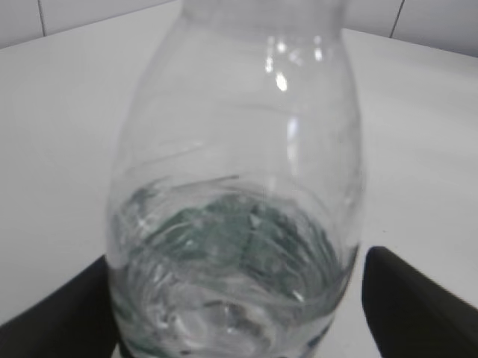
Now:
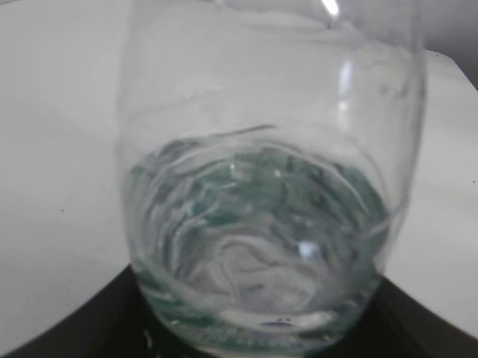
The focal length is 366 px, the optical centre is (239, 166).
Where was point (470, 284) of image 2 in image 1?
[471, 224]
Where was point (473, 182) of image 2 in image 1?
out of view
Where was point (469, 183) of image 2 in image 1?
out of view
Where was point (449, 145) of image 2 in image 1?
out of view
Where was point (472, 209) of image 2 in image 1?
out of view
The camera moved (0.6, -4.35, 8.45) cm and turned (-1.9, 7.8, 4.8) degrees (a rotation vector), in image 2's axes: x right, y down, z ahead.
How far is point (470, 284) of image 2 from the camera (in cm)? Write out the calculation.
In image 1: (471, 224)
Lens distortion: small
Without the rotation = (471, 224) rotated by (1.9, -7.8, -4.8) degrees = (409, 192)
Parallax in y = 192 - 284 = -92 px
Pixels from centre = 192 - 166 = 26 px
Depth = (focal length × move down - pixels from centre × move ahead) / parallax = (366 × (-4.35) - 26 × 8.45) / (-92) = (-1592.1 - 219.7) / (-92) = -1811.8 / (-92) = 19.7 cm
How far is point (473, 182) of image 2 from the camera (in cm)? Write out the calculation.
In image 1: out of view, so can't triangulate
Depth by eye ≈ 27.3 cm
